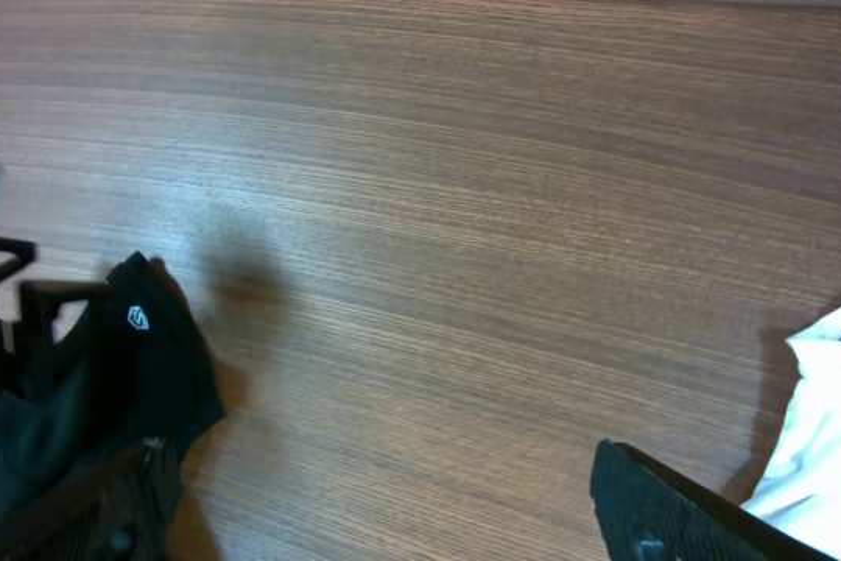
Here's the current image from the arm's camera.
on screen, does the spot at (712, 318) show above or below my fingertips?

Above

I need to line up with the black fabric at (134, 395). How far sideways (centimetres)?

Left 18.8 cm

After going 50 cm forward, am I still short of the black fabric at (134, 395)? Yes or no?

No

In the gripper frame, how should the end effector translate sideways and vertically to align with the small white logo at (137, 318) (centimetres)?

Left 18.4 cm / down 11.0 cm

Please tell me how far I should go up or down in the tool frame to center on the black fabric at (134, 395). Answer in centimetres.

Down 16.4 cm

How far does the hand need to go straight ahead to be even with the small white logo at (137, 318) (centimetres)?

25.3 cm

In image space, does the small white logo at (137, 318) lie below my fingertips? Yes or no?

No

